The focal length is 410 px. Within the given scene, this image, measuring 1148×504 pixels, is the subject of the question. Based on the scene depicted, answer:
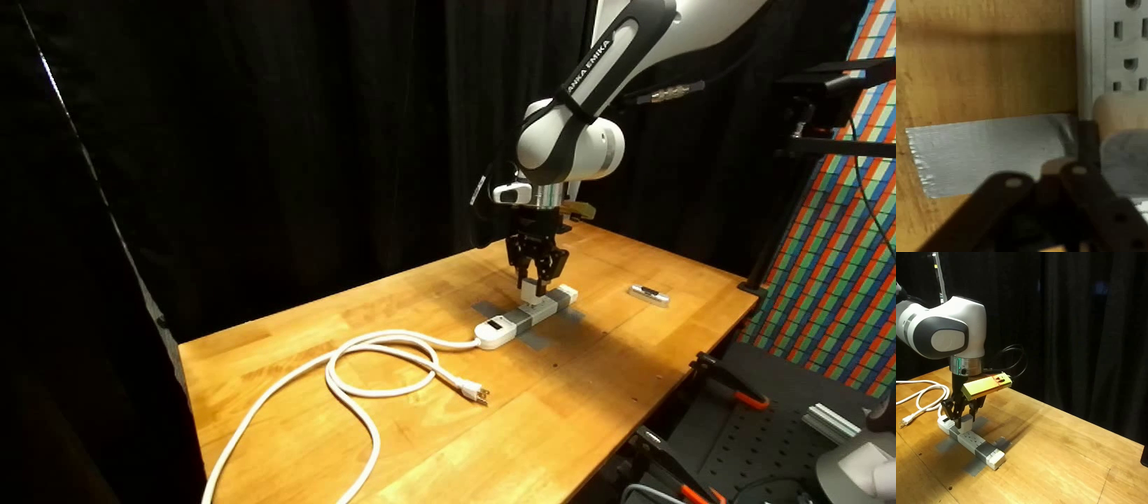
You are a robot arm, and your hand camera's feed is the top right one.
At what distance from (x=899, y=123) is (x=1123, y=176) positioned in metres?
0.131

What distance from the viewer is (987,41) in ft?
0.689

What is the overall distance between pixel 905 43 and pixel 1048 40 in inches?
2.71

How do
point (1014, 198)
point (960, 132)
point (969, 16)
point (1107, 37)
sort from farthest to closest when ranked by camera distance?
point (960, 132)
point (969, 16)
point (1107, 37)
point (1014, 198)

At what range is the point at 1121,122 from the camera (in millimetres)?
145

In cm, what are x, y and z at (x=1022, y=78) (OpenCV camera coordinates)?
(0.1, -2.5, 21.9)

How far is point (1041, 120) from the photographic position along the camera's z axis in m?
0.231

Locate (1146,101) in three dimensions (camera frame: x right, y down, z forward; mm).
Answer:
(50, -10, 161)

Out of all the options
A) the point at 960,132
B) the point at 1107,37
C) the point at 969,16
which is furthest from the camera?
the point at 960,132

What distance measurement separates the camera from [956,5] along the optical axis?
20.2 centimetres

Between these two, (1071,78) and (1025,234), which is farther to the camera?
(1071,78)

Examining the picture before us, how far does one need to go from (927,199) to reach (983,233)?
164 millimetres

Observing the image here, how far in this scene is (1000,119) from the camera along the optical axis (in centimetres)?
23.0

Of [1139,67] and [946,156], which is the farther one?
[946,156]

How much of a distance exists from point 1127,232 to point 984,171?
6.53 inches

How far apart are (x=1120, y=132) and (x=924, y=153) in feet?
0.433

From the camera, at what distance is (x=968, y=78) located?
219mm

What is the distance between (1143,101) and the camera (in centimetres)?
16.2

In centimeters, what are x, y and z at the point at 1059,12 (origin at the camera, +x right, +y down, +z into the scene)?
(1.9, -5.6, 20.4)

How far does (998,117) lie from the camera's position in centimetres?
23.0

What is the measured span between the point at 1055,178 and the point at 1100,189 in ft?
0.072

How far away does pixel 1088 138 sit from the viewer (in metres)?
0.150
